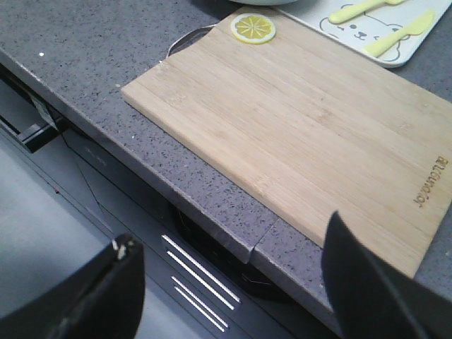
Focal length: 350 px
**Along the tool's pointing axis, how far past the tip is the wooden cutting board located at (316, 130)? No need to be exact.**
Approx. 25 cm

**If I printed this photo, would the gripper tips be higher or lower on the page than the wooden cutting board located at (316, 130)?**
Lower

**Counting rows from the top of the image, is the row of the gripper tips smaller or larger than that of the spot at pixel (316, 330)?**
Smaller

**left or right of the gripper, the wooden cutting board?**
Right

